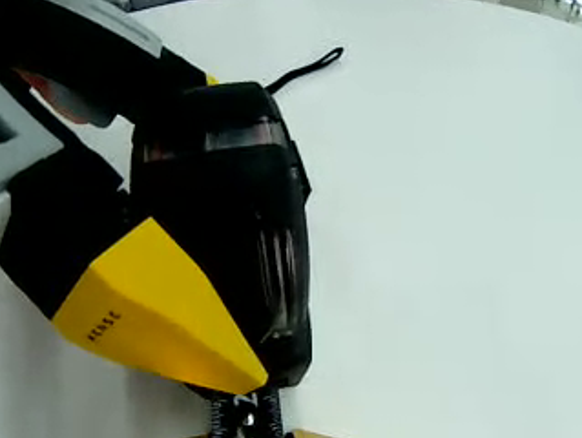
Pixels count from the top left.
Input: Pixel x=367, y=221 is how far from the tape measure located at x=234, y=221?
Output: 10.6 cm
Input: Please tell me the depth of the tape measure located at x=234, y=221 as seen from the camera.
Output: 8.8 cm
Input: How far away from the viewer does pixel x=530, y=400 sit?
Output: 12.5 cm
Input: how far away is pixel x=367, y=221 from the camera in this shot
Output: 18.2 cm
Input: depth from camera for pixel x=114, y=371
Output: 13.2 cm
